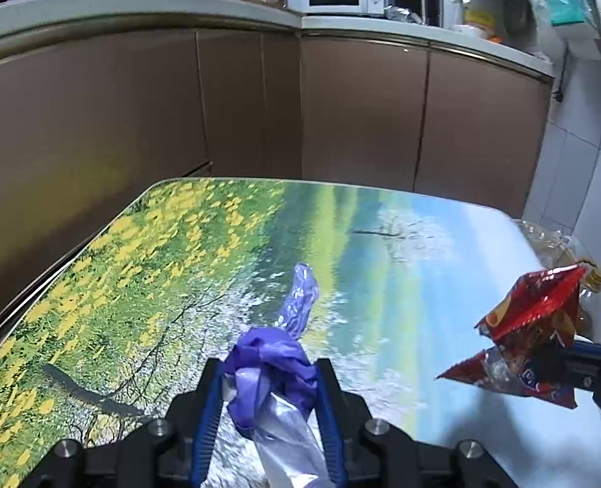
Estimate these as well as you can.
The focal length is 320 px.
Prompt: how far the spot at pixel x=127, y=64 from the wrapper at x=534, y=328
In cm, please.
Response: 57.2 centimeters

